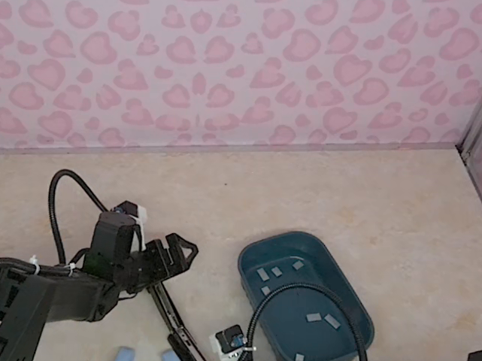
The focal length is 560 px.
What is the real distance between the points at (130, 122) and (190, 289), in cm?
40.4
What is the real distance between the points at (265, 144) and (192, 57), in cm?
28.5
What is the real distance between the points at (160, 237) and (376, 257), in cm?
40.9
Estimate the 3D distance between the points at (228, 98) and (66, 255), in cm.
52.2
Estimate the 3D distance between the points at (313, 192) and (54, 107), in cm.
56.8
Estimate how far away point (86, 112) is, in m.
1.19
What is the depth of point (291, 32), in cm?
105.7
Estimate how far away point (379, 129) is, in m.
1.23
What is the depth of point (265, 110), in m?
1.19
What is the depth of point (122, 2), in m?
1.01
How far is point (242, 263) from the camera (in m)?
0.98
